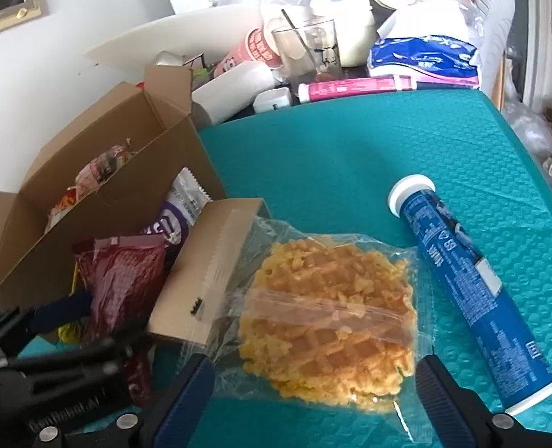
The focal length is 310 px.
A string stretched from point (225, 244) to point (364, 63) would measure 17 inches.
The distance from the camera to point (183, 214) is 9 inches.
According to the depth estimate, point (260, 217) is 7 inches from the camera.
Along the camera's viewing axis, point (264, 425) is 5 inches out.
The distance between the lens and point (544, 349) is 4 inches.
